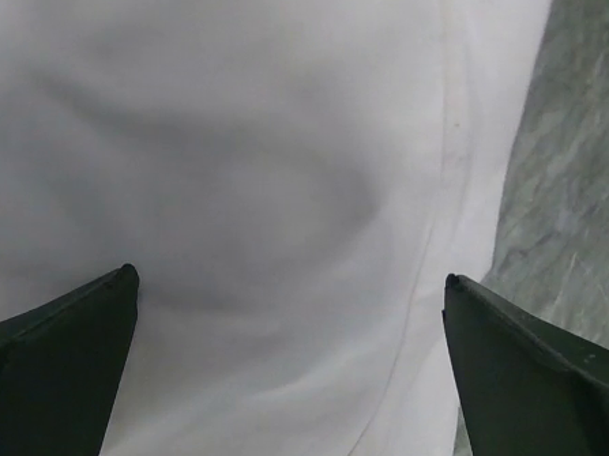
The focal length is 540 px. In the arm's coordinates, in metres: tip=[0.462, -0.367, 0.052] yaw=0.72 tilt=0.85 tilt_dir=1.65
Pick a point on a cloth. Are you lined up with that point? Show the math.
Cloth: pixel (250, 94)
Spot straight below the gripper: (240, 255)
Error right in the image ~ 0.002 m
Error up in the image ~ 0.051 m
Image right, in the arm's axes = (cos(yaw), sin(yaw)) = (cos(0.72), sin(0.72)) = (0.752, 0.659)
Image up, in the arm's axes = (-sin(yaw), cos(yaw)) = (-0.659, 0.752)
Move = error right * image right + error up * image up = 0.002 * (0.752, 0.659) + 0.051 * (-0.659, 0.752) = (-0.032, 0.040) m
New position = tip + move = (0.462, -0.367) + (-0.032, 0.040) = (0.430, -0.327) m
Distance to move = sqrt((-0.032)**2 + 0.040**2) = 0.051 m
Lined up (within 0.02 m)? 0.051 >= 0.02, so no
